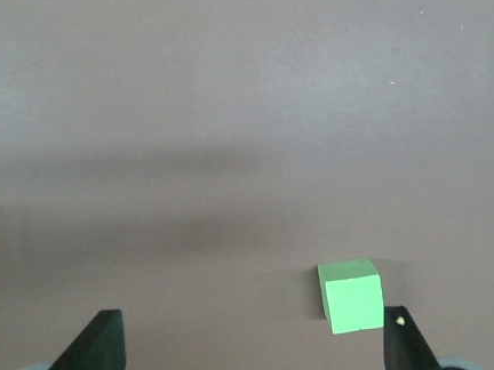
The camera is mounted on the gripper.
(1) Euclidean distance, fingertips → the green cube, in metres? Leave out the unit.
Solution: 0.328
